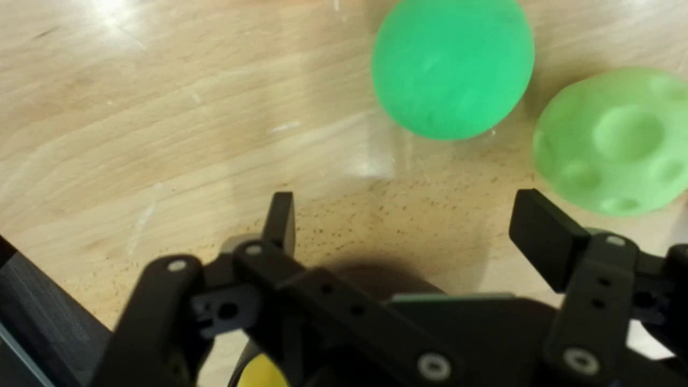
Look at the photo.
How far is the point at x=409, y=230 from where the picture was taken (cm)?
~24.3cm.
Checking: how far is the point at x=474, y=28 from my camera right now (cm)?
~13.0cm.
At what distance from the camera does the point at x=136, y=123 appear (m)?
~0.200m.
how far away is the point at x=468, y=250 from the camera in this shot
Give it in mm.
~254mm.
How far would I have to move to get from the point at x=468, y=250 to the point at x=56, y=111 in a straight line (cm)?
~24.2cm.
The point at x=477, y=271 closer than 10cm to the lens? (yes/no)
No.
